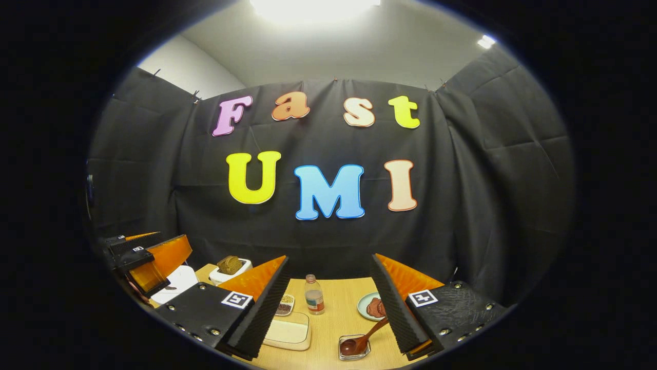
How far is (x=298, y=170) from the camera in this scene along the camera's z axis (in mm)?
871

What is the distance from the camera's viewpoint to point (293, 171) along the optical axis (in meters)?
0.872

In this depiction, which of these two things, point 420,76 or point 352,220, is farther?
point 420,76

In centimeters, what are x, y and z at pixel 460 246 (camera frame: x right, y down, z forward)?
(77.1, 39.2, 69.0)

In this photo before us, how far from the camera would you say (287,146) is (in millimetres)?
883

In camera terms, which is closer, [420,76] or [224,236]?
[224,236]

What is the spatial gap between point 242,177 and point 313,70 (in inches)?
86.66

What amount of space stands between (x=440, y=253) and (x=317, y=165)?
0.937m

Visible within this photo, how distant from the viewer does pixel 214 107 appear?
83.1 centimetres

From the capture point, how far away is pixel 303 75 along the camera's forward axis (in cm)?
196.8

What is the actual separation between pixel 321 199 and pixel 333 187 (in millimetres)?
95

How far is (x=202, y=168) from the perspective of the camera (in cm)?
81.3

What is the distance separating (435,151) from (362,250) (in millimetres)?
831

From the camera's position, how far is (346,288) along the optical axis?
0.639 metres

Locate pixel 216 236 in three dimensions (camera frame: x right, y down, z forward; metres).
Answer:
(-0.711, 0.346, 0.814)

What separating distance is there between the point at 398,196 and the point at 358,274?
55.5cm

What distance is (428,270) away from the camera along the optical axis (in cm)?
74.1

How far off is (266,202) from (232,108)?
30.70 inches

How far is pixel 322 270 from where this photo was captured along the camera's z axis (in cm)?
81.4

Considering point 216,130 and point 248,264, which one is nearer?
point 248,264

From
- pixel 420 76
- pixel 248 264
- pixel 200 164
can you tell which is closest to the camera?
pixel 248 264

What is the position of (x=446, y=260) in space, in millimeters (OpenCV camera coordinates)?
(708, 499, 726)

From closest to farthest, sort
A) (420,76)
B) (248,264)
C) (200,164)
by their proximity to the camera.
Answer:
(248,264)
(200,164)
(420,76)
